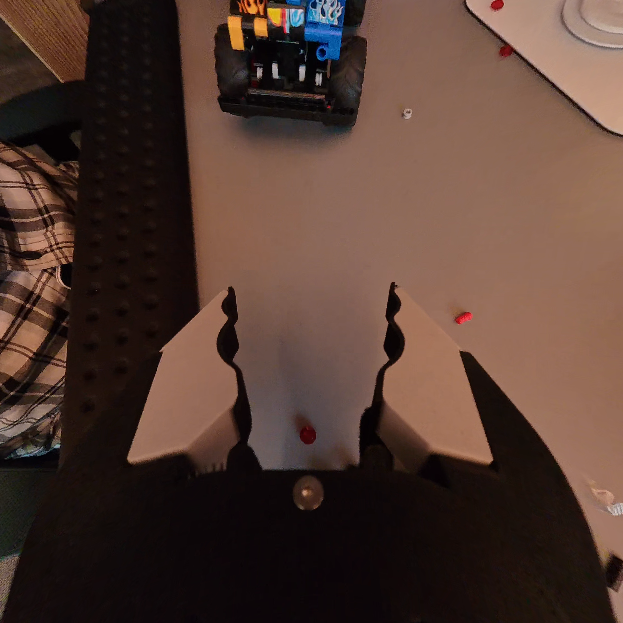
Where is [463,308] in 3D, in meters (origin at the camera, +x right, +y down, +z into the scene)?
(0.109, -0.002, 0.188)

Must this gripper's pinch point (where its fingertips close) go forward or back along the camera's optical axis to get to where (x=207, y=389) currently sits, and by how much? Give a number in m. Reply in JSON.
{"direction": "back", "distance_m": 0.079}

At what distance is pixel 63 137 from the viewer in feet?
1.45

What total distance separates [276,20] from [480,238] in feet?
0.67

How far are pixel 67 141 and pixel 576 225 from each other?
70.8cm

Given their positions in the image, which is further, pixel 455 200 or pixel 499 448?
pixel 455 200

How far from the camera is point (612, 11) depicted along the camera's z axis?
22.4cm

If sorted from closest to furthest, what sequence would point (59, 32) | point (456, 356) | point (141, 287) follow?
point (456, 356) → point (141, 287) → point (59, 32)

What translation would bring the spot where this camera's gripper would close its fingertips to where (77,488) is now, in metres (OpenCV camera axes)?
(-0.048, 0.051, -0.100)

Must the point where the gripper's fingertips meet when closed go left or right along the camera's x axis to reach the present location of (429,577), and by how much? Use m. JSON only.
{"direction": "right", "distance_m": 0.017}

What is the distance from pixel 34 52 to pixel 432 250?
0.89 meters

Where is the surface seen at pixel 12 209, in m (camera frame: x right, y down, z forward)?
(-0.262, -0.089, 0.229)

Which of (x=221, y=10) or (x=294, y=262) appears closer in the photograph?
(x=294, y=262)

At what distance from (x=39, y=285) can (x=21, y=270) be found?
0.66 inches

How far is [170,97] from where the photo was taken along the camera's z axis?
25.7 cm

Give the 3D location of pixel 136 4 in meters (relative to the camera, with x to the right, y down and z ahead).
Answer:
(-0.195, -0.342, 0.291)

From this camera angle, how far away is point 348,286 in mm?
202

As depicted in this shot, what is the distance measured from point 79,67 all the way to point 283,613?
0.94m

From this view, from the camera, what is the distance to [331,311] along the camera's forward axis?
19.9cm

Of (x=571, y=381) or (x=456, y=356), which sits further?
(x=571, y=381)

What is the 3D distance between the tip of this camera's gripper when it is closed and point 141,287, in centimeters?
13.8

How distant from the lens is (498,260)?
193mm

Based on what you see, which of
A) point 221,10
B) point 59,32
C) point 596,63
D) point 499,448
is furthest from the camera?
point 59,32

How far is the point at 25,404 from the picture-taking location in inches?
10.01

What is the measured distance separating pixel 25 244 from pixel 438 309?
13.72 inches

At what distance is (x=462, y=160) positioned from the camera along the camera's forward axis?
21.8 cm

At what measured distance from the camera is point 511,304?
18.4 cm
